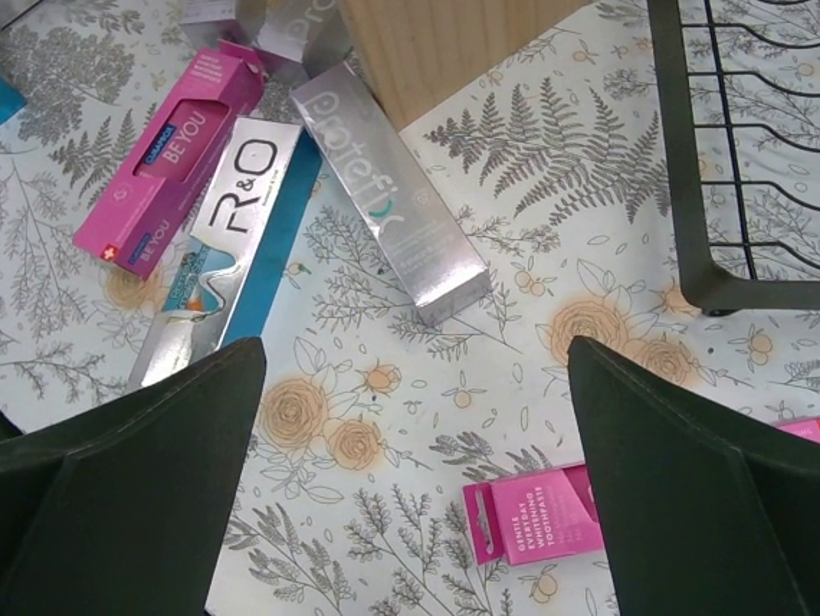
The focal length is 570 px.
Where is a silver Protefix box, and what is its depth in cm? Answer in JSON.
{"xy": [426, 248], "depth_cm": 30.3}
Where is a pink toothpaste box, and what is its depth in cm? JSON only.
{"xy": [167, 169], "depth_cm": 36.6}
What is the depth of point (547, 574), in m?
0.276
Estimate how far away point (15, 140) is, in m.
0.432
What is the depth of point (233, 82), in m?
0.376
